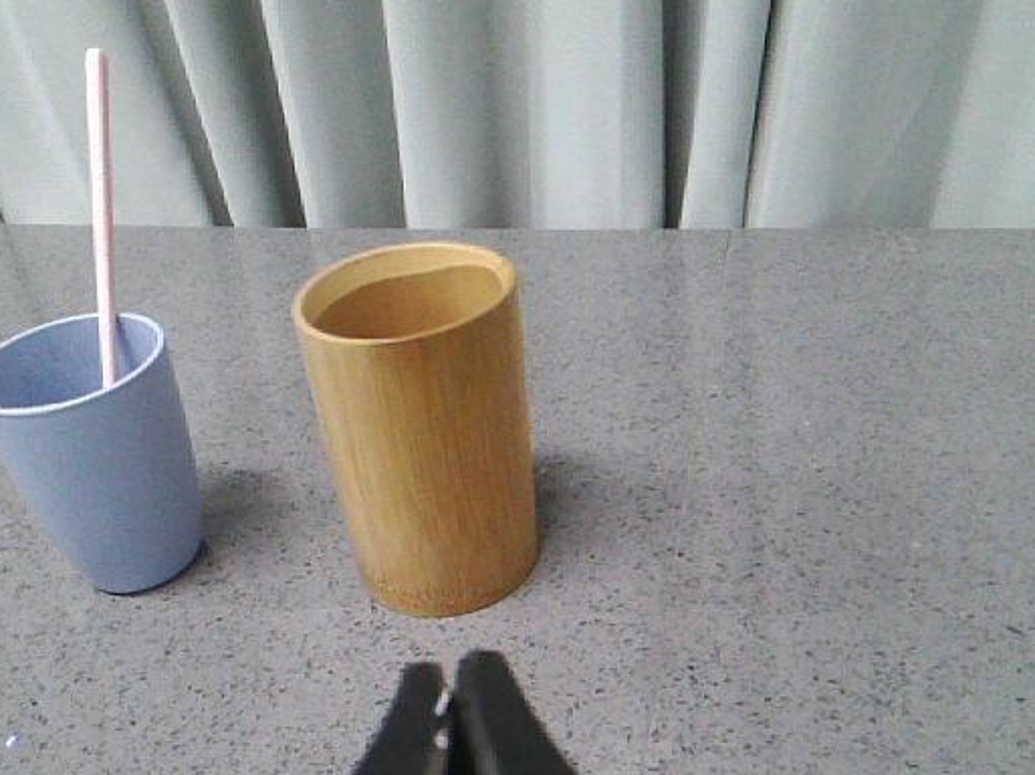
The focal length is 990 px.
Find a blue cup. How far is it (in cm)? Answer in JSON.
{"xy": [93, 451], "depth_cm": 37.9}
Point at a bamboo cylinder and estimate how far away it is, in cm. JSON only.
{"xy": [418, 424], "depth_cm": 34.3}
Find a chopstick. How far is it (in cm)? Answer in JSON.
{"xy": [101, 212], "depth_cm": 40.6}
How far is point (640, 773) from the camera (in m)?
0.332
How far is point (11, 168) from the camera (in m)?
0.822
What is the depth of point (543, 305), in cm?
61.5
